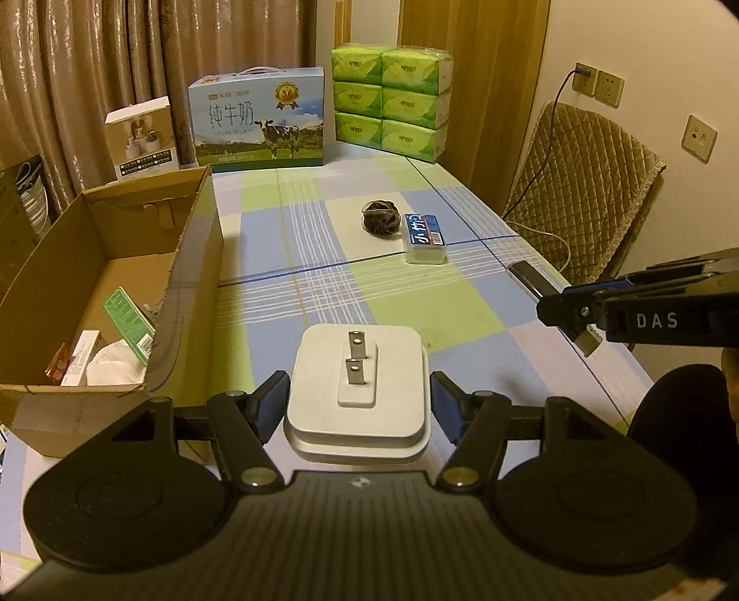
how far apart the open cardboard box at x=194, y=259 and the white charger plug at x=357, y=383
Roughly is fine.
About 255 mm.
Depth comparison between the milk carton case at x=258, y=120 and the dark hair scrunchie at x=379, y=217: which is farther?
The milk carton case.
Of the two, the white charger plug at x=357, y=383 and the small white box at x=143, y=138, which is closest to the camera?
The white charger plug.
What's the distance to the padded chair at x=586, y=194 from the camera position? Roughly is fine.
About 759 mm.
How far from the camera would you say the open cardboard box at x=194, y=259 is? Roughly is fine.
About 312 mm.
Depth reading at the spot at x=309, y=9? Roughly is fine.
About 1120 mm.
